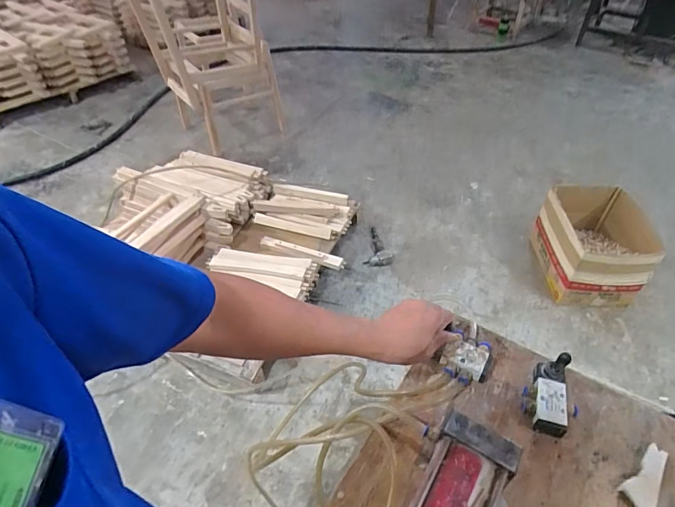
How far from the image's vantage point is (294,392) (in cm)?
151.3

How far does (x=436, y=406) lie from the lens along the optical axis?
600mm

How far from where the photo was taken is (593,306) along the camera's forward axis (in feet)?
5.428

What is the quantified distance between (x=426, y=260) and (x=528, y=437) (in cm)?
134.3

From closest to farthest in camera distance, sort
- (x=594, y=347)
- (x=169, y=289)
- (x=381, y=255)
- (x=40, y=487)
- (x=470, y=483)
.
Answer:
1. (x=40, y=487)
2. (x=169, y=289)
3. (x=470, y=483)
4. (x=594, y=347)
5. (x=381, y=255)

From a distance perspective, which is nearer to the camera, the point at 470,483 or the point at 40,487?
the point at 40,487

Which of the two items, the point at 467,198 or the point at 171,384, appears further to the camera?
the point at 467,198

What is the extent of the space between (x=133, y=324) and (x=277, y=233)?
1719 mm

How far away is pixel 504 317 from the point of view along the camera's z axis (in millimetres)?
1638

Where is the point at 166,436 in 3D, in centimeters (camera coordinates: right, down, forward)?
(-55.8, 60.5, 142.9)

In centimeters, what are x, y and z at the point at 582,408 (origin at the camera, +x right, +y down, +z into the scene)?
(36.6, 23.1, 58.3)

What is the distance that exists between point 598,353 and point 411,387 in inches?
51.30

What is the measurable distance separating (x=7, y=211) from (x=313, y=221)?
1760mm

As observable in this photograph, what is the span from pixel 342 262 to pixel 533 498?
130.6cm

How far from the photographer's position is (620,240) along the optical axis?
174.1 centimetres

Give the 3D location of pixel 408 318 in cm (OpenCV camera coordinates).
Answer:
(9.7, 8.8, 55.3)

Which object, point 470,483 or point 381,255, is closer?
point 470,483

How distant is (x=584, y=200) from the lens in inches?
68.50

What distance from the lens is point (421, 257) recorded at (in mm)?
1909

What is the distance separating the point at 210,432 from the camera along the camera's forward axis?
143.5 centimetres

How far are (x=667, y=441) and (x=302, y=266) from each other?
4.256ft

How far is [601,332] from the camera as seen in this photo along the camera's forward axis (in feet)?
5.181

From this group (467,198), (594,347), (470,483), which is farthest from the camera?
(467,198)
